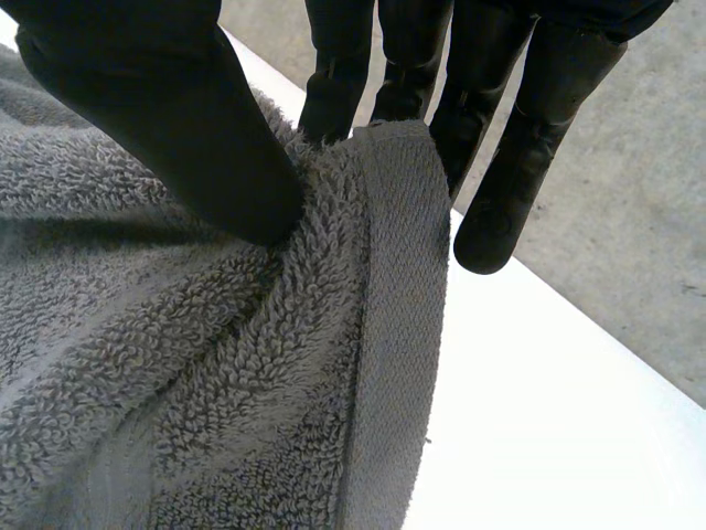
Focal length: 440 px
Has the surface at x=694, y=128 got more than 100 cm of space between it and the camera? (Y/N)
N
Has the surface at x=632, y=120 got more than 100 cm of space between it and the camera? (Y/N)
N
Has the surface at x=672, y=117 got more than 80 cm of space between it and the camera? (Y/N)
N
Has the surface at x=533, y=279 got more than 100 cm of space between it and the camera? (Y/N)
N
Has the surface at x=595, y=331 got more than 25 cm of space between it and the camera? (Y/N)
Y
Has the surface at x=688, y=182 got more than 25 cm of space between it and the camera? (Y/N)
Y
